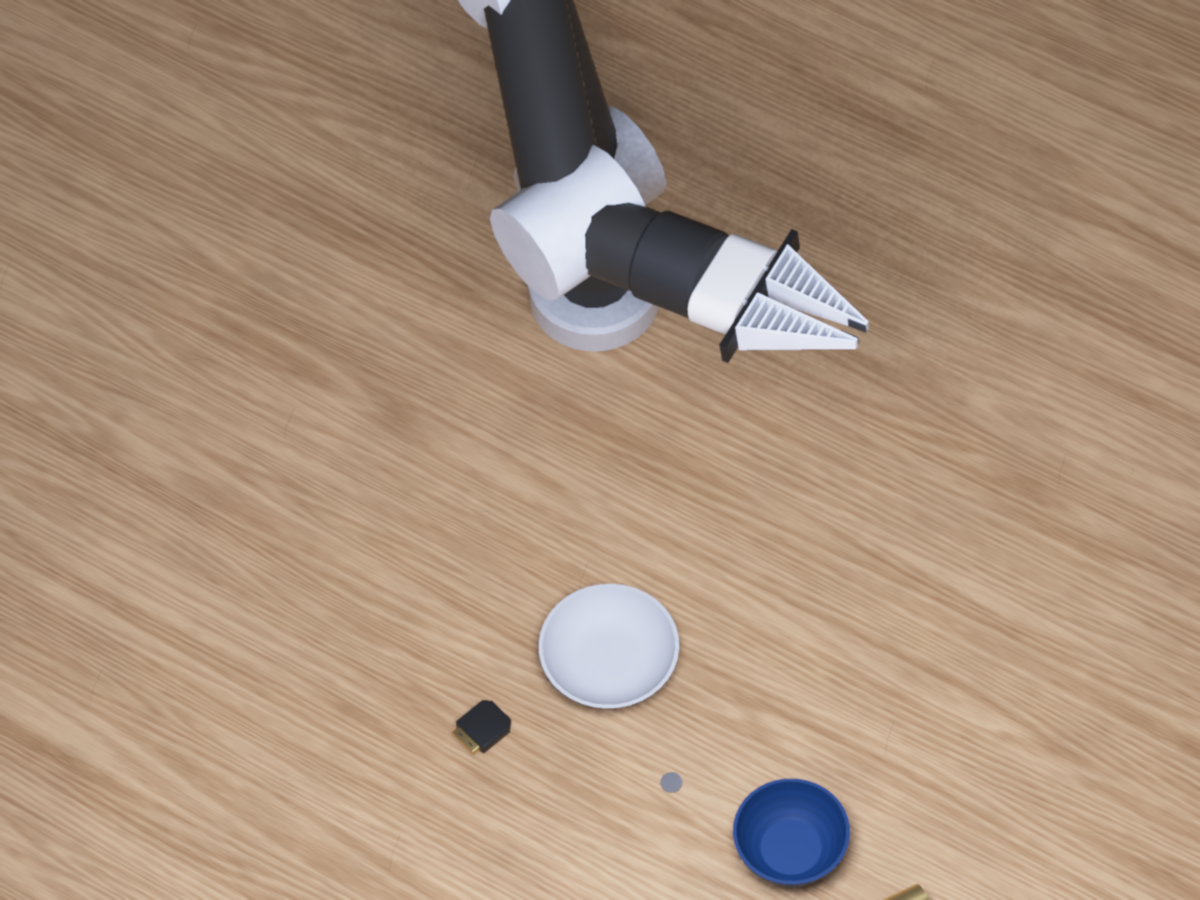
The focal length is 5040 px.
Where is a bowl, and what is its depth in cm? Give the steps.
Pixel: (791, 832)
Edge pixels: (733, 832), (849, 832)
Size in the image = 849 - 733 = 116 px
True size: about 9.1 cm
Distance from the camera = focal length * true size / size in the image = 5040 * 9.1 / 116 = 395.4 cm
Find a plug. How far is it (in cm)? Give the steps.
Pixel: (482, 727)
Edge pixels: (464, 745), (500, 709)
Size in the image = sqrt((500 - 464)^2 + (745 - 709)^2) = 51 px
True size: about 4.2 cm
Distance from the camera = focal length * true size / size in the image = 5040 * 4.2 / 51 = 415.1 cm
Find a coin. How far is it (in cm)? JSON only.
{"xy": [671, 782], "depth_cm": 401.2}
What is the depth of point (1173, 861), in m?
3.97
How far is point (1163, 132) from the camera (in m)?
4.31
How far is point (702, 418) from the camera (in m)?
4.18
